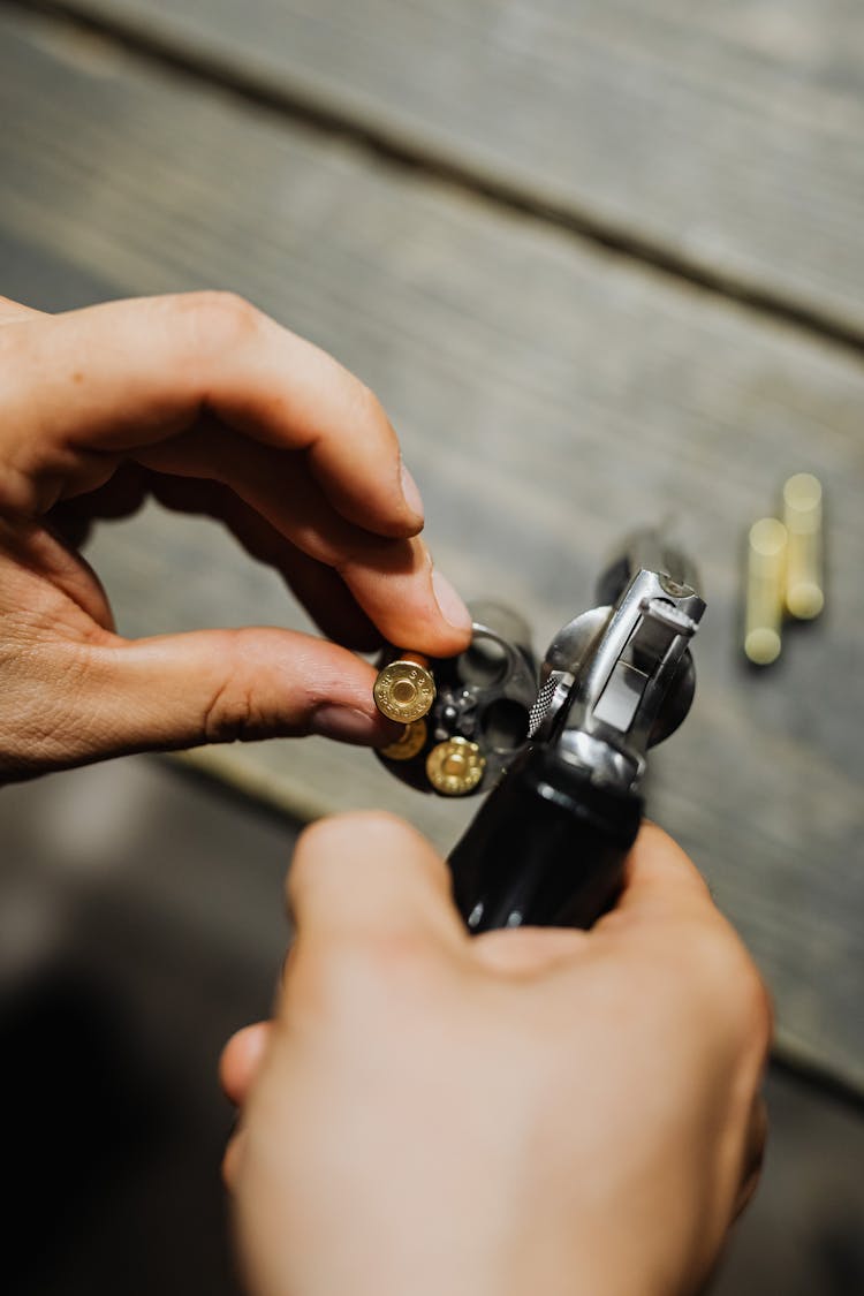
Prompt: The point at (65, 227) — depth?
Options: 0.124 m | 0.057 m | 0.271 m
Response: 0.271 m

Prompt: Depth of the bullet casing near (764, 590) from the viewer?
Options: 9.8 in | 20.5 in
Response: 9.8 in

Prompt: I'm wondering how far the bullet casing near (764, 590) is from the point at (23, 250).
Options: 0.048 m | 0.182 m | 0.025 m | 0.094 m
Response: 0.182 m

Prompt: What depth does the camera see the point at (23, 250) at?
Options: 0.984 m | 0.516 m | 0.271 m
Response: 0.271 m

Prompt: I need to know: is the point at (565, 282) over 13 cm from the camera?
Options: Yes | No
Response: Yes

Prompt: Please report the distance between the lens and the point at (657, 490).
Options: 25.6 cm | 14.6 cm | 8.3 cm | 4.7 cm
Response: 25.6 cm

